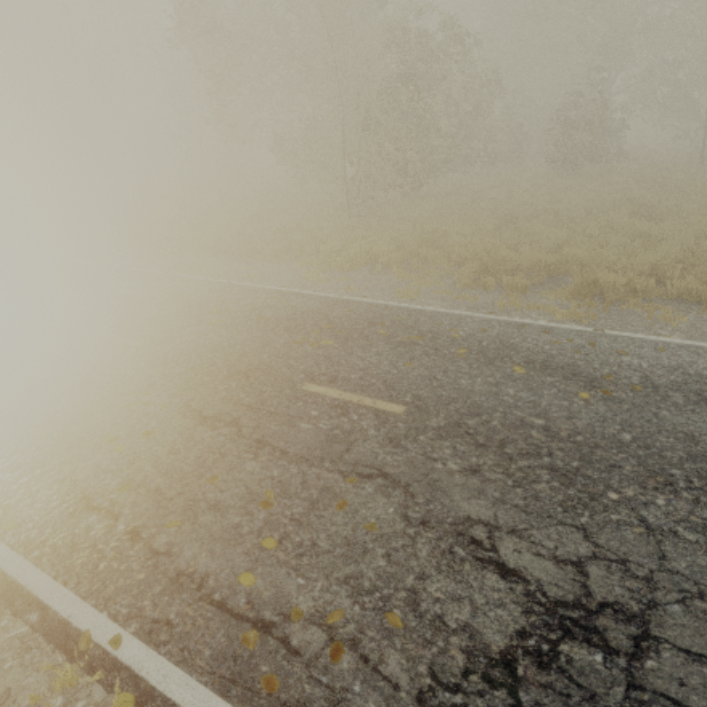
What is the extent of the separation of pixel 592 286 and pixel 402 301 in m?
3.65

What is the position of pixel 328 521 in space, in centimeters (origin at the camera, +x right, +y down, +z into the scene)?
(-24, 153, 495)

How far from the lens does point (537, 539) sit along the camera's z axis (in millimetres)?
4615

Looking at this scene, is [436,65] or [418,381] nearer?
[418,381]

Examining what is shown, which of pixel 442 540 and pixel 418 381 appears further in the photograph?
pixel 418 381

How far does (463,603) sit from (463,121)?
21675 millimetres

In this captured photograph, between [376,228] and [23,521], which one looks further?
[376,228]

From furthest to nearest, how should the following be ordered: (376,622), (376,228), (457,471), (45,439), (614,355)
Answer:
(376,228) > (614,355) > (45,439) > (457,471) > (376,622)

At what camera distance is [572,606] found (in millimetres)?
4065

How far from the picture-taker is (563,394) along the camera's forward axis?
661 centimetres

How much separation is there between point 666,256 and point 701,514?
28.9 ft

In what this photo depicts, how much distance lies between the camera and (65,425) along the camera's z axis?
675 centimetres

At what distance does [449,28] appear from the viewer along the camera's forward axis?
665 inches

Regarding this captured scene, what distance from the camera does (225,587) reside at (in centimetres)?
442

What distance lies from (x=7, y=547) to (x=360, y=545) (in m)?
3.40

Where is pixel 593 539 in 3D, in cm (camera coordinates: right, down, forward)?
(200, 153, 458)

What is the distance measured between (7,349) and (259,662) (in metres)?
7.97

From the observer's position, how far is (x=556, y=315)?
9227mm

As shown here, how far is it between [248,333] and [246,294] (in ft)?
7.79

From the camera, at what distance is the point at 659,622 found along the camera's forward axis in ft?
12.9

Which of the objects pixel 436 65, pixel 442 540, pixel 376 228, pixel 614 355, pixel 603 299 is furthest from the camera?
pixel 436 65

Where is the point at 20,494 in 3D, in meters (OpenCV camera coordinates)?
(-3.64, 1.51, 5.64)

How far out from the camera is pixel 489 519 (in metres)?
4.84
